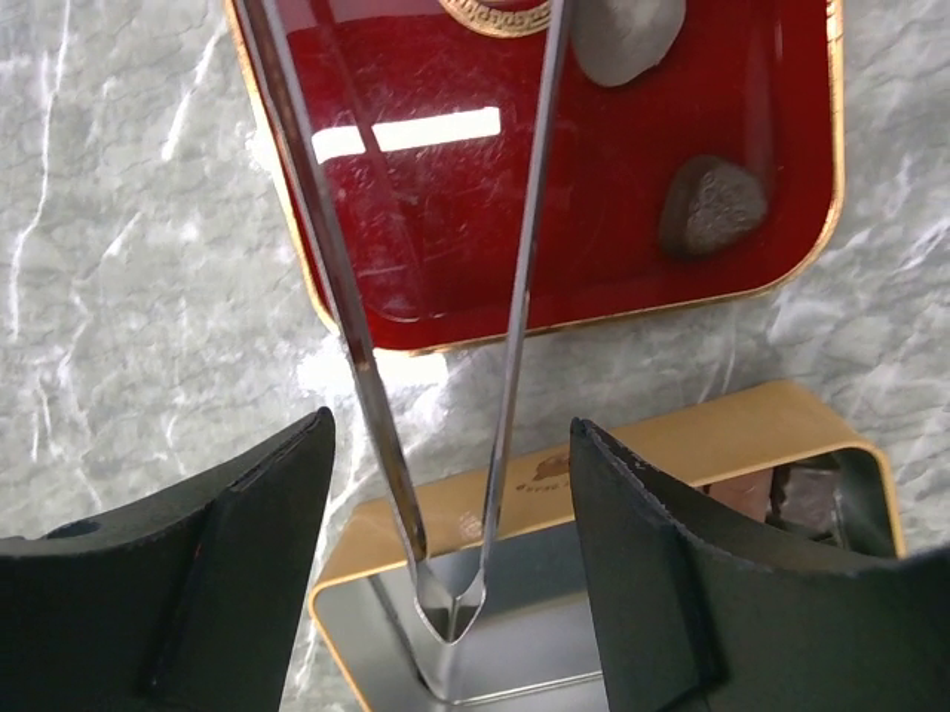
Q1. jaws left of the chocolate at (717, 200)?
A1. Yes.

Q2. State whether the gripper appears to the left or right of the red tray at (744, 89) in the photo.
A2. Left.

Q3. If the gripper moves 4 cm forward, will its fingertips undershoot the chocolate at (717, 200)?
A3. Yes.

Q4. In the direction the gripper is pointing, would moving 4.8 cm leave the fingertips short of the red tray at (744, 89)?
A4. Yes.

Q5. is the red tray at (744, 89) down or up from the chocolate at (717, 200) in the frame
A5. Up.

